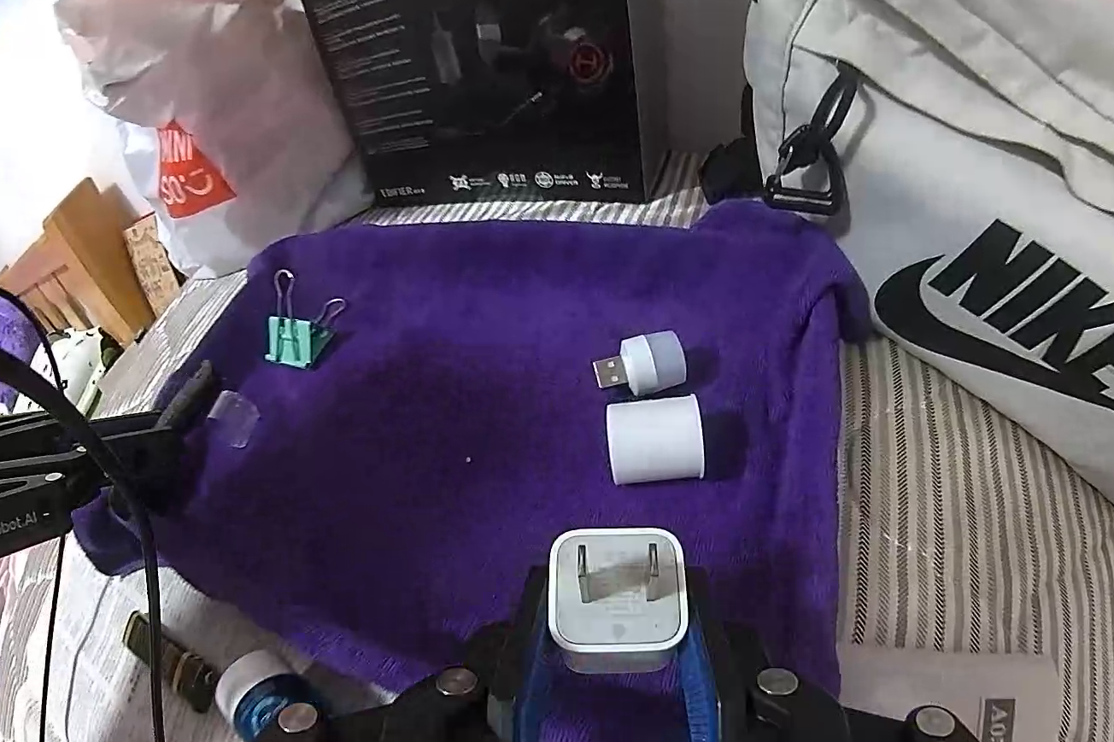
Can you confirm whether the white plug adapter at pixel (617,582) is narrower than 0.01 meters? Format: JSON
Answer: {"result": false}
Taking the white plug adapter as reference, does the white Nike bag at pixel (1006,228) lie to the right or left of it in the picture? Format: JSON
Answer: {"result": "right"}
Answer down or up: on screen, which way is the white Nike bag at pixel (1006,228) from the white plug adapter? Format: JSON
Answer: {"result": "up"}
